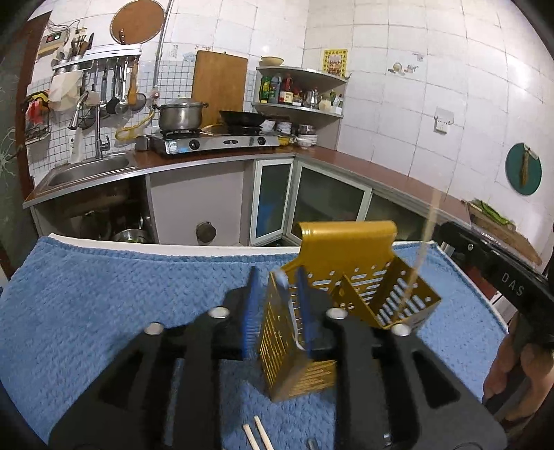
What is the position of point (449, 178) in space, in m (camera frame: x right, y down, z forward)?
(1.195, -0.291, 1.105)

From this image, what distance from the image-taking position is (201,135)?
3.316 ft

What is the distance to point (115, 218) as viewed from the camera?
3.153 feet

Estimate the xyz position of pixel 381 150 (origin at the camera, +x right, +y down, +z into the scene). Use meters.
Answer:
(0.805, -0.544, 1.445)

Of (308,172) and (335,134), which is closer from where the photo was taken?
(308,172)

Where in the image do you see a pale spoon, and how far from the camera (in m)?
[289, 312], 0.129 m

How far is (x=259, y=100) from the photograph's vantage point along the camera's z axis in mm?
1574

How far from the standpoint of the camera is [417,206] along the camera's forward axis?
33.51 inches

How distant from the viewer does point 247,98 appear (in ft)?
4.990

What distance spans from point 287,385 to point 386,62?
188.7 centimetres

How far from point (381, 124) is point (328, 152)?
0.488 metres

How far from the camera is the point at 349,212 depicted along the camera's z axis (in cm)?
117.3

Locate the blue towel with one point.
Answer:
(104, 287)

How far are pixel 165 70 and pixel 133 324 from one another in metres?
1.453

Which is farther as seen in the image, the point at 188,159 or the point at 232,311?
the point at 188,159

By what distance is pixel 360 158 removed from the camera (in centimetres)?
159.2

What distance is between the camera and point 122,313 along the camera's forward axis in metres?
0.216

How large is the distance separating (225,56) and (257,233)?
133.7cm

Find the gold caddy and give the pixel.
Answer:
(350, 277)
